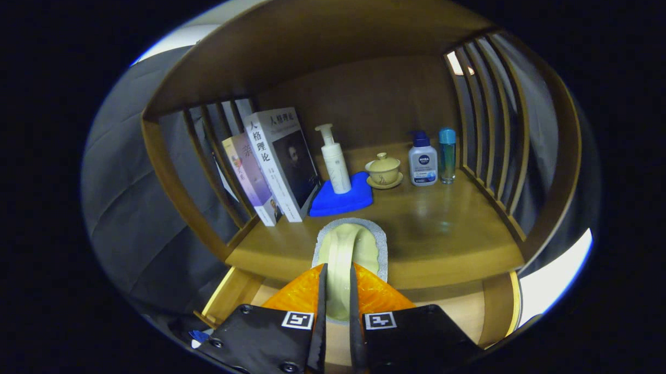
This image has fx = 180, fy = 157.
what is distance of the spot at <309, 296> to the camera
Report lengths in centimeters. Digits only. 8.1
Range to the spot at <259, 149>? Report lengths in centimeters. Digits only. 30.4
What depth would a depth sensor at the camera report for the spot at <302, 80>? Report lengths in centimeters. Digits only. 38.8
